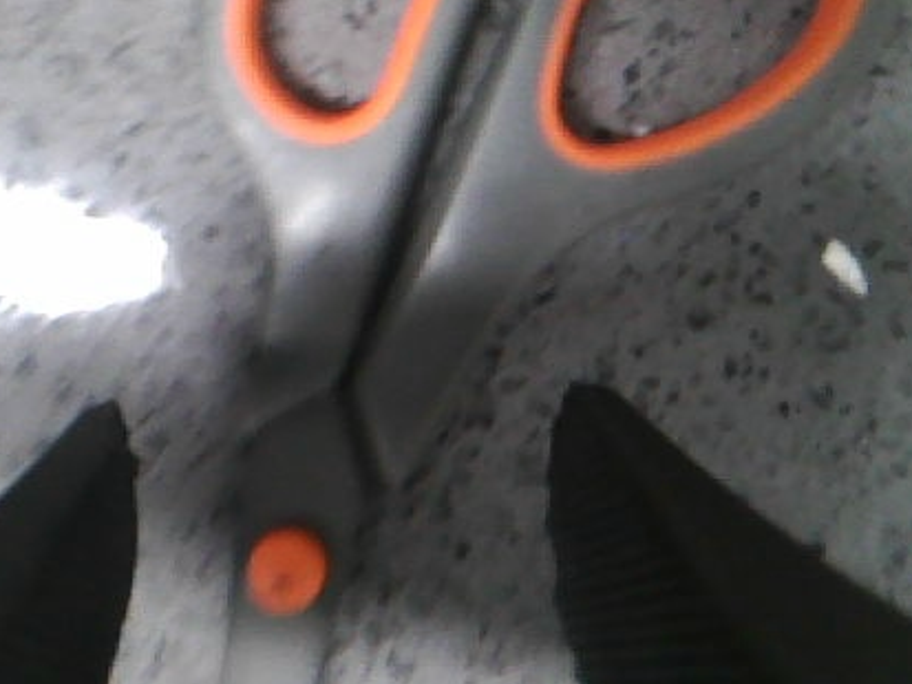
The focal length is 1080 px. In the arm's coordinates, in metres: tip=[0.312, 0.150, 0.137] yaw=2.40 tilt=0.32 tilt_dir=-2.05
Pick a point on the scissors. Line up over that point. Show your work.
Scissors: pixel (389, 283)
Spot straight below the gripper: (367, 429)
Error right in the picture ≈ 0.004 m
Error up in the picture ≈ 0.018 m
Picture right, in the arm's axes = (cos(yaw), sin(yaw)) = (cos(2.40), sin(2.40)) = (-0.737, 0.675)
Picture up, in the arm's axes = (-sin(yaw), cos(yaw)) = (-0.675, -0.737)
Move = error right × picture right + error up × picture up = 0.004 × (-0.737, 0.675) + 0.018 × (-0.675, -0.737) = (-0.015, -0.011) m
New position = tip + move = (0.312, 0.150) + (-0.015, -0.011) = (0.297, 0.139) m
Distance to move = √((-0.015)² + (-0.011)²) = 0.019 m
Lined up before moving (within 0.02 m)? 0.019 < 0.02, so yes
